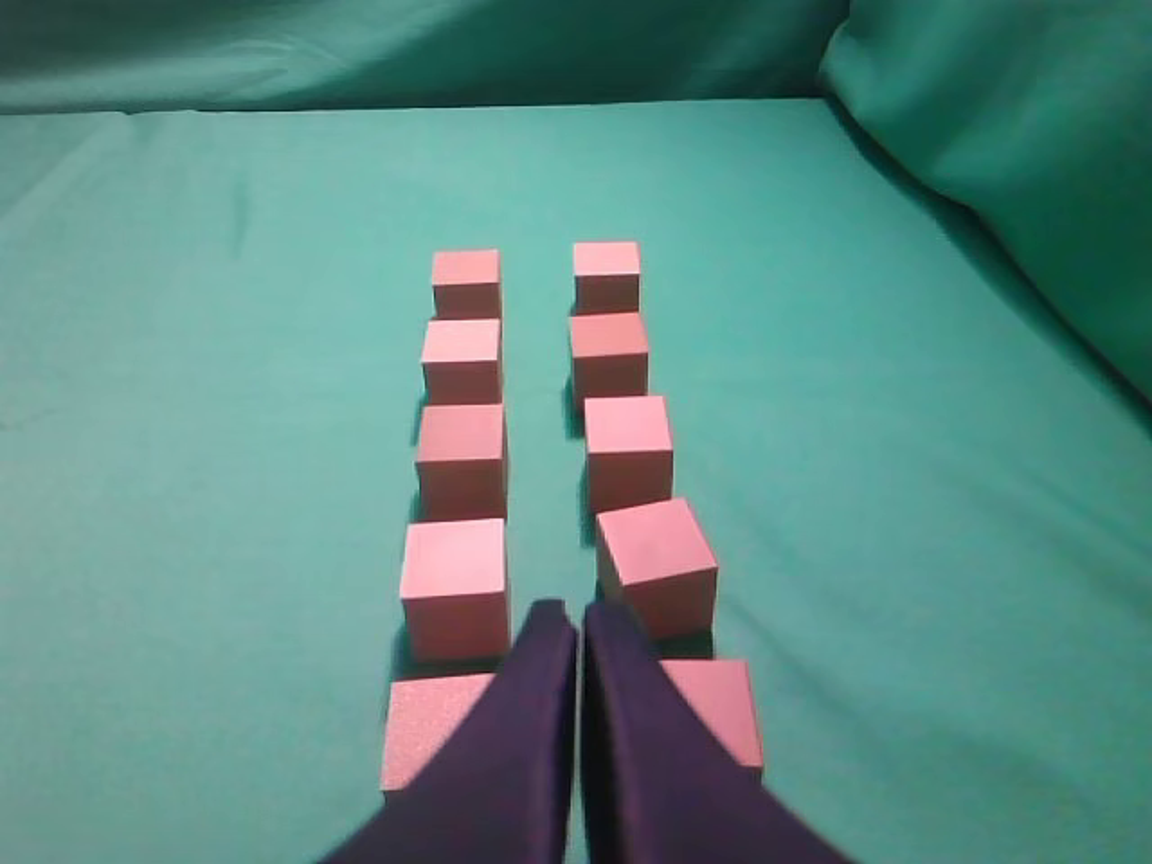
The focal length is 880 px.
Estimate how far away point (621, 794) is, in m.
0.074
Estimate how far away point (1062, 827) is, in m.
0.222
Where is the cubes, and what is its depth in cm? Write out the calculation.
Location: (461, 461)
Endpoints: (418, 464), (504, 458)
Apparent span = sqrt((504 - 418)^2 + (464 - 458)^2) = 86 px
Real span: about 2.9 cm
Distance from the camera = focal length * real span / apparent span = 880 * 2.9 / 86 = 29.7 cm
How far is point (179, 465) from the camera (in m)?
0.329
